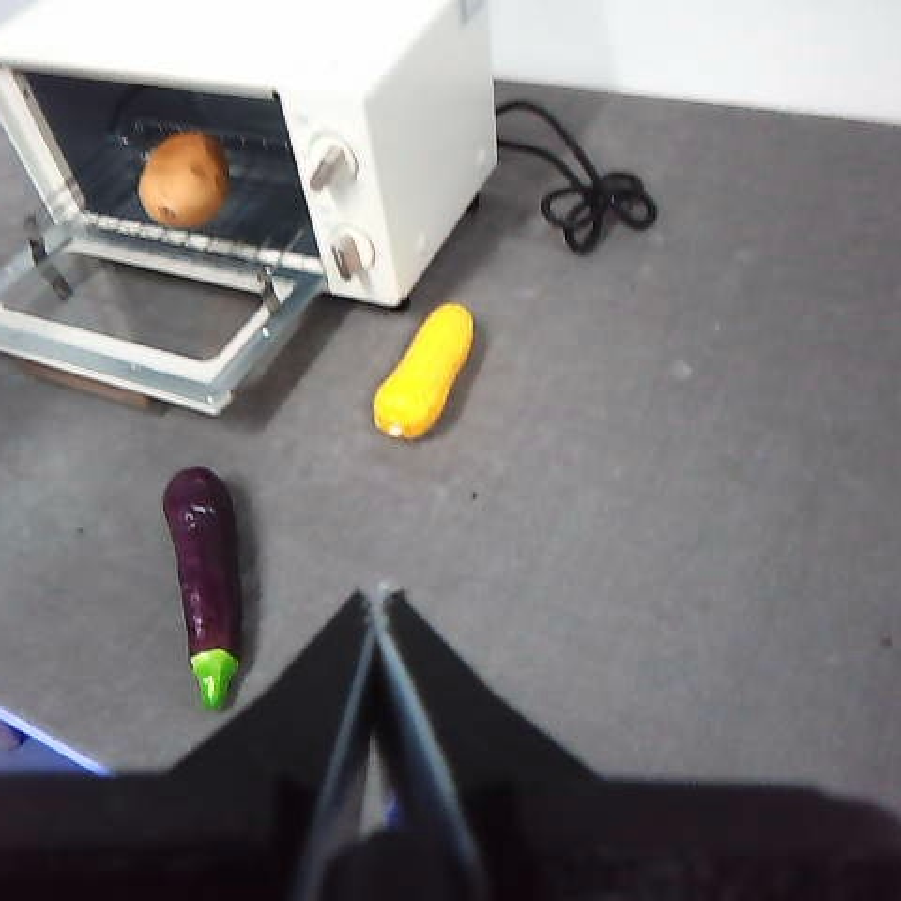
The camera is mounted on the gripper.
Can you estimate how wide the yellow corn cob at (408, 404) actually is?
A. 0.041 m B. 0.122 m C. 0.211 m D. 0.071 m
A
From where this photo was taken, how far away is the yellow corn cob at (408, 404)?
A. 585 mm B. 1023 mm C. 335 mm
A
